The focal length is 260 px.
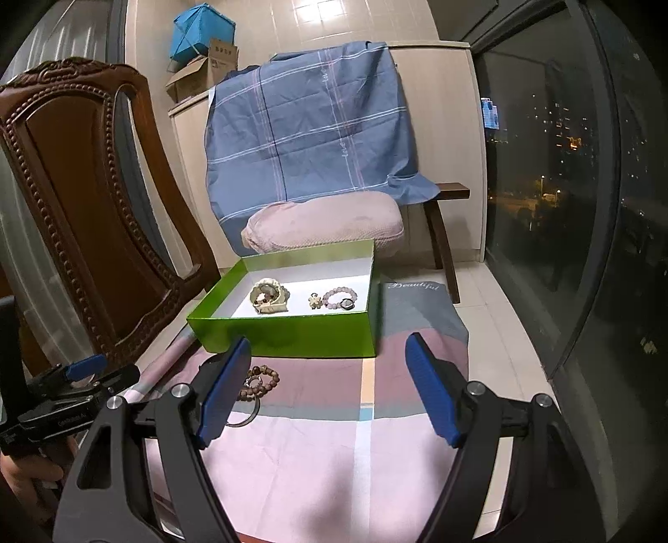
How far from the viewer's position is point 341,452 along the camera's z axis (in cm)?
20.1

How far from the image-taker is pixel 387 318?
35.5 centimetres

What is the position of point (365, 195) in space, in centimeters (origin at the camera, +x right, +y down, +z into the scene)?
(10.6, -22.5, 73.2)

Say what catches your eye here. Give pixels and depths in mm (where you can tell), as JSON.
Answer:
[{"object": "pale bead bracelet", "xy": [340, 298]}, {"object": "white watch", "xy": [269, 297], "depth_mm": 474}, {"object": "brown bead bracelet", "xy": [261, 382]}, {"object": "blue draped cloth", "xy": [309, 138], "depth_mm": 1003}, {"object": "green box", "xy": [292, 334], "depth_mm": 307}, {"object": "pink cushion", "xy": [323, 224], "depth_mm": 556}]

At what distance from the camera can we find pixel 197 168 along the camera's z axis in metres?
1.195

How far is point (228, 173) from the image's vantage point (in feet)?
3.452

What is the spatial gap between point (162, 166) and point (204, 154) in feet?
3.099

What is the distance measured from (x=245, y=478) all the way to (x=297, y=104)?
1.195m

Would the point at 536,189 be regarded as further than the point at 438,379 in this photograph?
Yes

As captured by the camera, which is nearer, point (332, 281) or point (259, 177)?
point (332, 281)

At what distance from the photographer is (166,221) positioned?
117.9 cm

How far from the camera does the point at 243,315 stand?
45.2cm

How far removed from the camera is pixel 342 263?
0.472 meters

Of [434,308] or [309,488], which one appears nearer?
[309,488]

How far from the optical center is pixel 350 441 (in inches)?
8.29

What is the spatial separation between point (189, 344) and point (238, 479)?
0.807 ft

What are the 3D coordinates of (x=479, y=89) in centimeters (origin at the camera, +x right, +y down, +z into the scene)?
(65.6, -79.8, 76.9)

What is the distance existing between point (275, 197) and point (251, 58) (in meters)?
1.027
